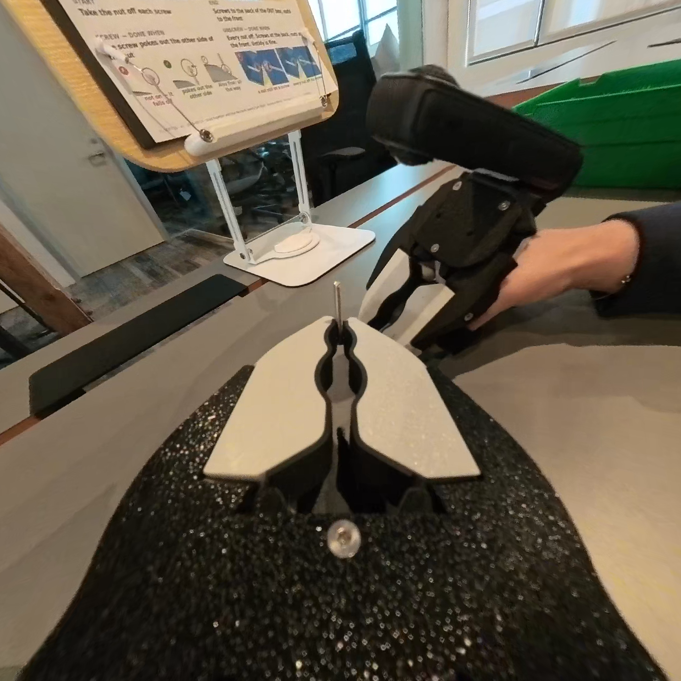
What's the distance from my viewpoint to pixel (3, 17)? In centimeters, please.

211.4

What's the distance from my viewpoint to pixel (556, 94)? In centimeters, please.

45.4

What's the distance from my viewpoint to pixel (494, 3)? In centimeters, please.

292.5

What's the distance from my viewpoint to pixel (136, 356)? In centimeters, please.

33.2

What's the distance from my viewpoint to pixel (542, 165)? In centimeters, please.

14.4

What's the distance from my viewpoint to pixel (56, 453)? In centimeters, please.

23.5

